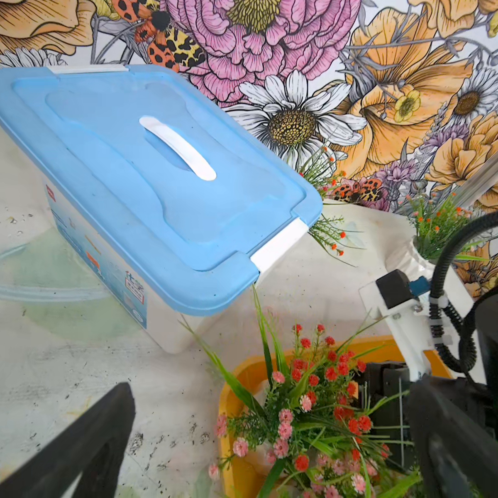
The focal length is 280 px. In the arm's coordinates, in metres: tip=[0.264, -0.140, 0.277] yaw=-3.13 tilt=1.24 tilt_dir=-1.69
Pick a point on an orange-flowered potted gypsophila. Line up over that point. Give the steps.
Orange-flowered potted gypsophila: pixel (309, 424)
Going straight down, the gripper lands at: (174, 477)
Offset right in the image ~ 0.080 m
Offset up in the image ~ 0.022 m
Image right, in the arm's axes = (cos(yaw), sin(yaw)) = (cos(-3.13), sin(-3.13)) = (-1.000, -0.012)
Image up, in the arm's axes = (-sin(yaw), cos(yaw)) = (0.012, -1.000)
Move = offset right * image right + offset up * image up = 0.080 * (-1.000, -0.012) + 0.022 * (0.012, -1.000) = (-0.080, -0.023) m
Goal = tip + move = (0.264, -0.140) + (-0.080, -0.023) = (0.184, -0.163) m
Distance to move = sqrt((-0.080)**2 + (-0.023)**2) = 0.083 m
Already lined up (within 0.02 m)? 0.083 >= 0.02, so no
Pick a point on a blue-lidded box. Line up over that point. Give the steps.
Blue-lidded box: pixel (179, 208)
Going straight down, the gripper lands at: (174, 477)
Offset right in the image ~ -0.058 m
Offset up in the image ~ 0.174 m
Image right, in the arm's axes = (cos(yaw), sin(yaw)) = (cos(-3.13), sin(-3.13)) = (-1.000, -0.012)
Image up, in the arm's axes = (-sin(yaw), cos(yaw)) = (0.012, -1.000)
Move = offset right * image right + offset up * image up = -0.058 * (-1.000, -0.012) + 0.174 * (0.012, -1.000) = (0.060, -0.173) m
Goal = tip + move = (0.264, -0.140) + (0.060, -0.173) = (0.324, -0.313) m
Distance to move = sqrt(0.060**2 + (-0.173)**2) = 0.183 m
Already lined up (within 0.02 m)? 0.183 >= 0.02, so no
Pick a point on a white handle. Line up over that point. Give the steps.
White handle: pixel (190, 156)
Going straight down, the gripper lands at: (174, 477)
Offset right in the image ~ -0.063 m (measured parallel to the ground, though from here the point appears right of the landing spot)
Offset up in the image ~ 0.250 m
Image right, in the arm's axes = (cos(yaw), sin(yaw)) = (cos(-3.13), sin(-3.13)) = (-1.000, -0.012)
Image up, in the arm's axes = (-sin(yaw), cos(yaw)) = (0.012, -1.000)
Move = offset right * image right + offset up * image up = -0.063 * (-1.000, -0.012) + 0.250 * (0.012, -1.000) = (0.066, -0.249) m
Goal = tip + move = (0.264, -0.140) + (0.066, -0.249) = (0.330, -0.389) m
Distance to move = sqrt(0.066**2 + (-0.249)**2) = 0.258 m
Already lined up (within 0.02 m)? 0.258 >= 0.02, so no
